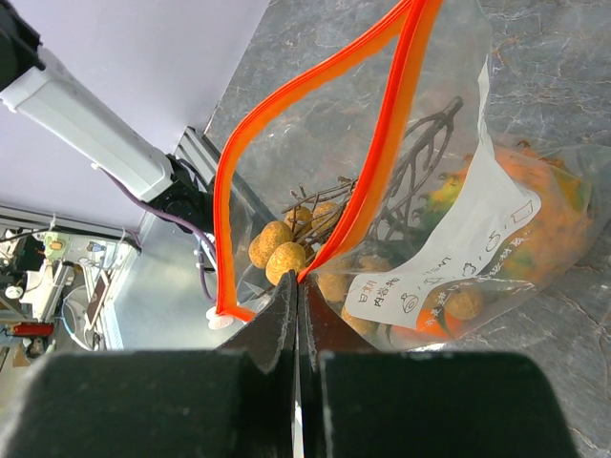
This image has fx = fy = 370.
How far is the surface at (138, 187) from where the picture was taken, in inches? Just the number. 19.0
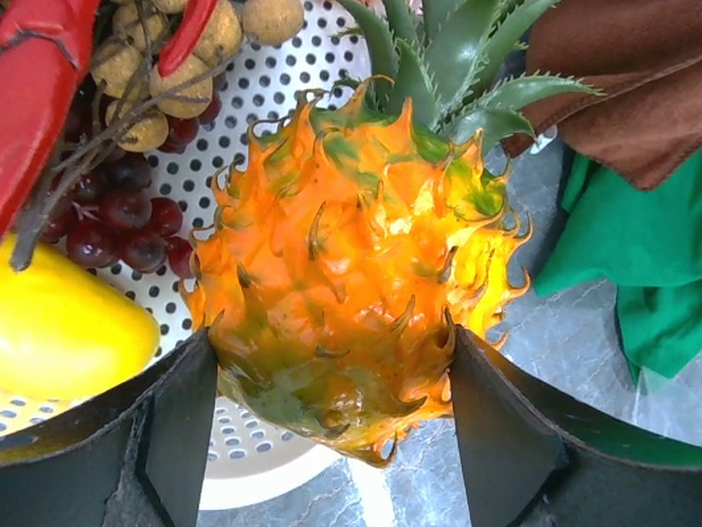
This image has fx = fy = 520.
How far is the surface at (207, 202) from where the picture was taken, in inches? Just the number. 11.2
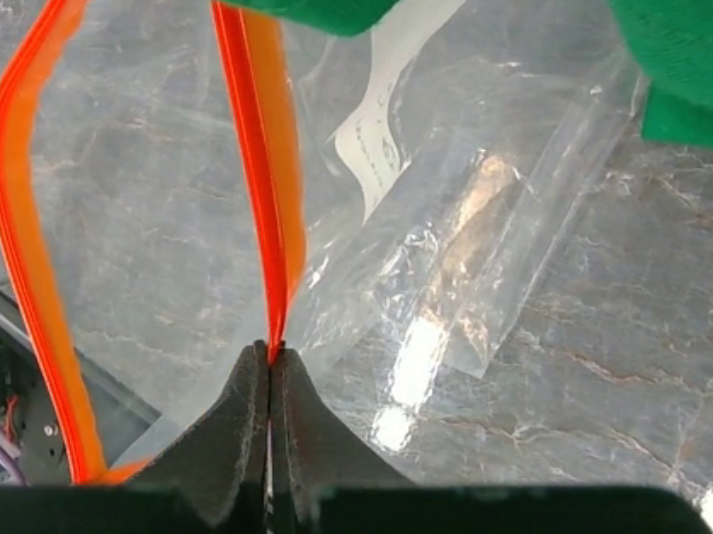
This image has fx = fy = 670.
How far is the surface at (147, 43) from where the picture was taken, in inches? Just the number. 17.5
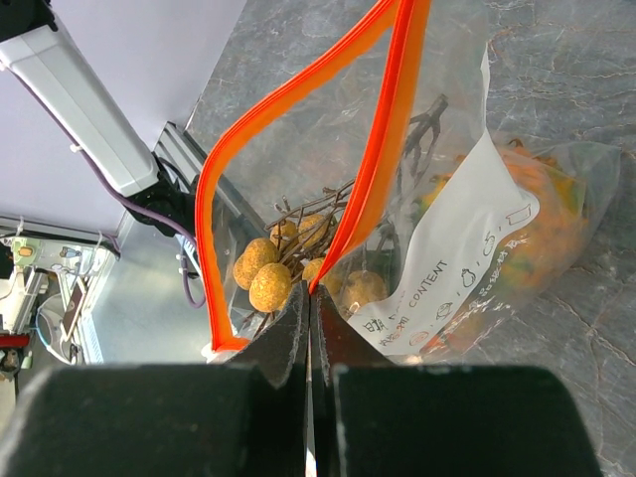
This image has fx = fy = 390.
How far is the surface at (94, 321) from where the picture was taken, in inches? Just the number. 34.4
